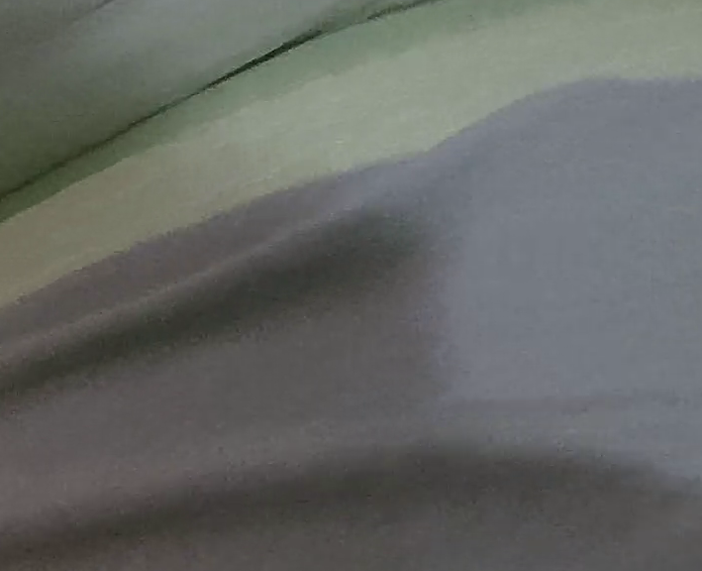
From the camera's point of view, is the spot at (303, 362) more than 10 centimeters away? yep
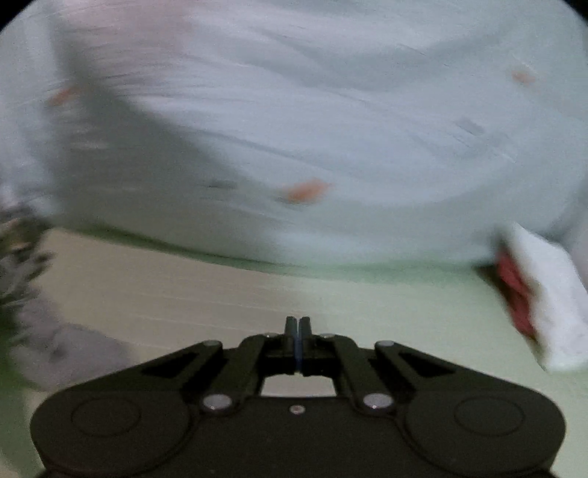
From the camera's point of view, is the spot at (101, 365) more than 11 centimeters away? yep
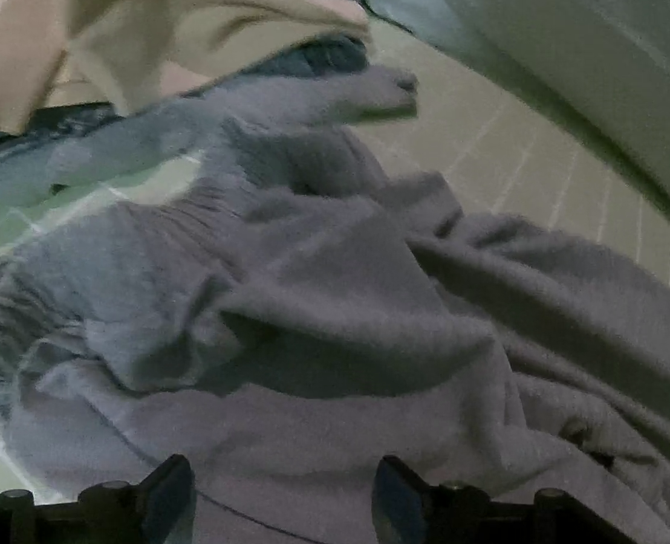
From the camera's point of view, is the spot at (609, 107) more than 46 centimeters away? nope
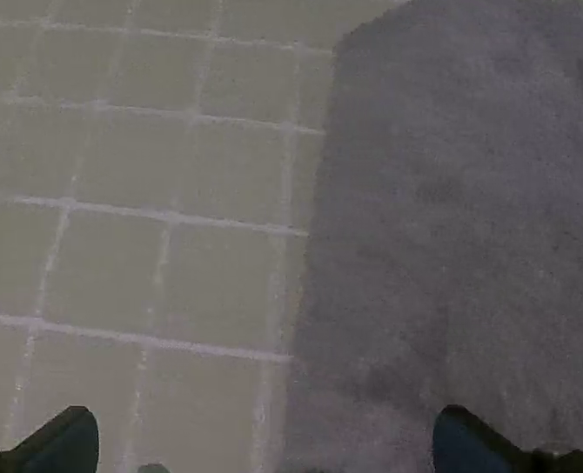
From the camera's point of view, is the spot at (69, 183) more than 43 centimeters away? nope
